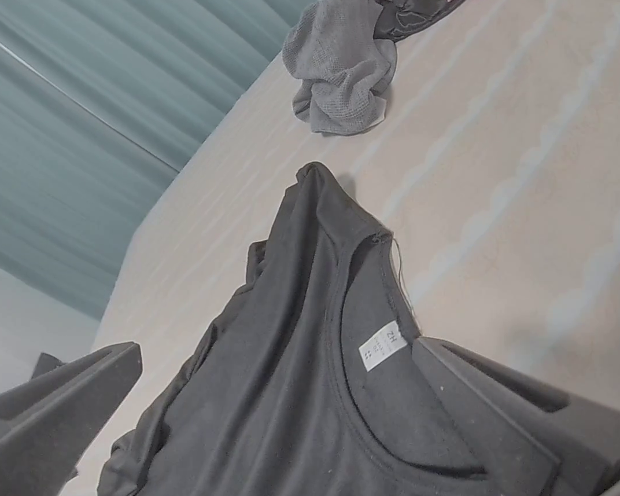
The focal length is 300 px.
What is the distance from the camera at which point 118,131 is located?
1.328 metres

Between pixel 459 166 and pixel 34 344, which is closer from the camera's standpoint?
pixel 459 166

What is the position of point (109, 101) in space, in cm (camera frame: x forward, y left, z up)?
(121.9, 103.8, 73.8)

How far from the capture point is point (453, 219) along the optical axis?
0.202 metres

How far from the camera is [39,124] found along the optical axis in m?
1.160

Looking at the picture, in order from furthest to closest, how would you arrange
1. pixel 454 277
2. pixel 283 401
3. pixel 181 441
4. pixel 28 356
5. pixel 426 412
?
1. pixel 28 356
2. pixel 181 441
3. pixel 283 401
4. pixel 454 277
5. pixel 426 412

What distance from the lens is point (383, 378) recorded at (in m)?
0.186

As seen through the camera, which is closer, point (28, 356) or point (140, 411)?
point (140, 411)

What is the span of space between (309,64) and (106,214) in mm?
1823

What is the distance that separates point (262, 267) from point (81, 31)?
161.9cm

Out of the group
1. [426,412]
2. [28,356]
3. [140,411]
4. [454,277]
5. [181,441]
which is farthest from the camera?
[28,356]

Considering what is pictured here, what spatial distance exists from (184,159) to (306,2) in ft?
3.506

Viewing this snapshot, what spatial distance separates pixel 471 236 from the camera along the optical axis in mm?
187

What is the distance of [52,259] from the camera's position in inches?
67.69

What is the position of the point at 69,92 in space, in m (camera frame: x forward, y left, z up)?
(1.119, 1.251, 0.775)

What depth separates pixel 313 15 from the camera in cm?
32.8

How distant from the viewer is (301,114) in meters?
0.463

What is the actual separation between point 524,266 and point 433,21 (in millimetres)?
356

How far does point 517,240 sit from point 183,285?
1.608ft

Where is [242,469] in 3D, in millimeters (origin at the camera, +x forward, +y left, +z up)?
(215, 48, -181)

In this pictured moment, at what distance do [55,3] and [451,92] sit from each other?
5.841 ft

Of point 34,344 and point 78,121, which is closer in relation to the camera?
point 78,121

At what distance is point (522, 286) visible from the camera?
15.2 centimetres
